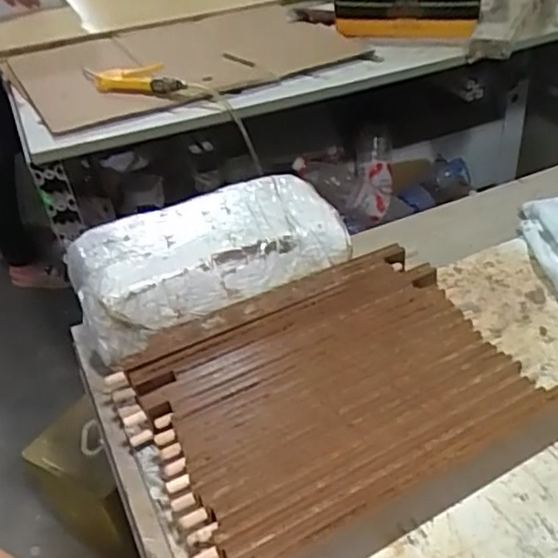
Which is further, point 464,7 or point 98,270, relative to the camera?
point 464,7

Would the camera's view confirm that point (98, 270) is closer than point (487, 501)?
No

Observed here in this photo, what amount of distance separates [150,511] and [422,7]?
1135 mm

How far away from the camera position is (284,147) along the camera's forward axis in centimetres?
146.7

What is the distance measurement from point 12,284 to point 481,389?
8.315 ft

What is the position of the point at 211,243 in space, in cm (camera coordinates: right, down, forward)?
(-5.9, -3.0, 58.0)

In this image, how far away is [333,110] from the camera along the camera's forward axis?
132.7 centimetres

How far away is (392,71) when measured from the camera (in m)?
1.268

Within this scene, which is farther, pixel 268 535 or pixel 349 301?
pixel 349 301

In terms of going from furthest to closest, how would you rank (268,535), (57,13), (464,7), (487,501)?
(57,13) → (464,7) → (487,501) → (268,535)

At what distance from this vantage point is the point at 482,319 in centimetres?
60.4

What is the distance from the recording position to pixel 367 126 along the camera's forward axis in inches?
60.74

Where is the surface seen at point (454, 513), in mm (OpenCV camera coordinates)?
(126, 168, 435)

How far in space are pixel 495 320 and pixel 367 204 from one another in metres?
1.001

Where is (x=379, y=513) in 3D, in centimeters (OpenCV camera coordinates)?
(6.5, 15.3, 40.0)

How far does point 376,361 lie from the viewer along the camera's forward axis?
49.7cm

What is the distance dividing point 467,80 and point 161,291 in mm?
1007

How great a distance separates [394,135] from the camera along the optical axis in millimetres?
1646

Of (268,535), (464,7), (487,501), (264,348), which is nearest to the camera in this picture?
(268,535)

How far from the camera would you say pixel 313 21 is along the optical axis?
1.548 meters

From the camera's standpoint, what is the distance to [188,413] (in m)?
0.482

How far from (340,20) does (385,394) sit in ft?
3.916

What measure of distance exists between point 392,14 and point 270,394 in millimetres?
1064
